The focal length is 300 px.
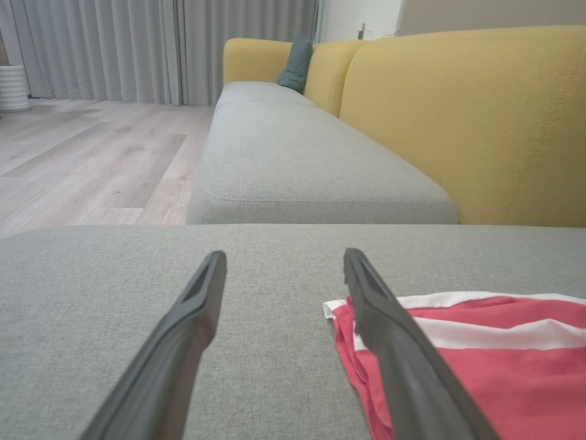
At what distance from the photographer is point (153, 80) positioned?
10.574 feet

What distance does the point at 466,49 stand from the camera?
72.5 centimetres

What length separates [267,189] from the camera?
566 mm

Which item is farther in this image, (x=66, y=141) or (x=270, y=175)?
(x=66, y=141)

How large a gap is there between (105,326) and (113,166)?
5.184 feet

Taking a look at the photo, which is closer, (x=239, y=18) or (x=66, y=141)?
(x=66, y=141)

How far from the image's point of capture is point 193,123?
2.540m

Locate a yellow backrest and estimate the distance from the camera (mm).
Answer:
[502, 121], 593 mm

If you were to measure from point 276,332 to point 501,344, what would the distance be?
0.158m

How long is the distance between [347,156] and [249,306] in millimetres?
544

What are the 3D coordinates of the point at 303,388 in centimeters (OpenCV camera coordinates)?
(0.7, 10.9, 18.7)

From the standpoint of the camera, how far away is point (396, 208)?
0.600 metres

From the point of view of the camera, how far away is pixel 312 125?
1025 mm

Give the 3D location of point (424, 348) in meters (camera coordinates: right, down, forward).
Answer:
(0.030, 0.029, 0.067)

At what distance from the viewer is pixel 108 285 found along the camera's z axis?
10.17 inches

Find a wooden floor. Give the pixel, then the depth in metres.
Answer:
(46, 158), 1.548 metres

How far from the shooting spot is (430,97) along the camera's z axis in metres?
0.822

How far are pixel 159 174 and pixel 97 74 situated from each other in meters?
2.541

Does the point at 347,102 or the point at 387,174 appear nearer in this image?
the point at 387,174
